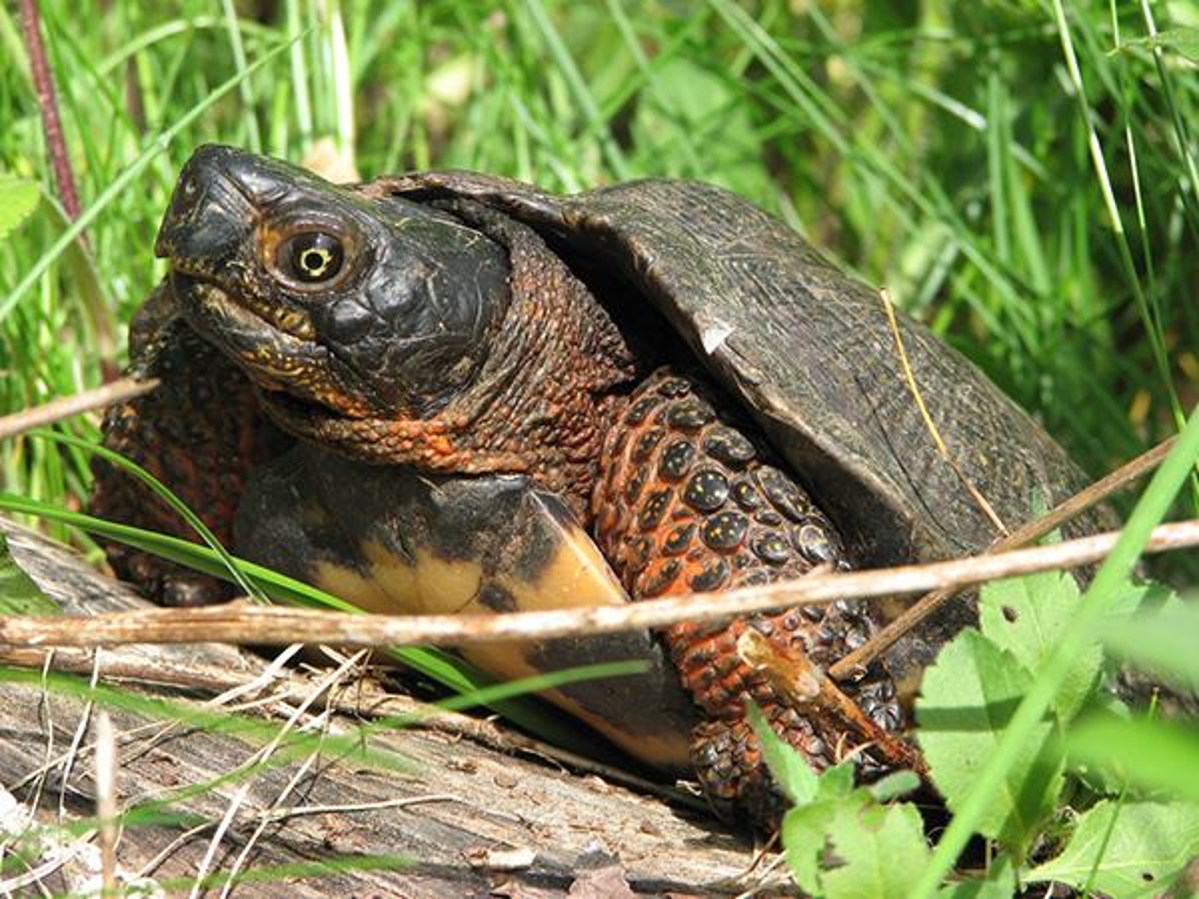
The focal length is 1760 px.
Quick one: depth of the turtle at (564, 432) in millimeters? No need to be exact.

235mm

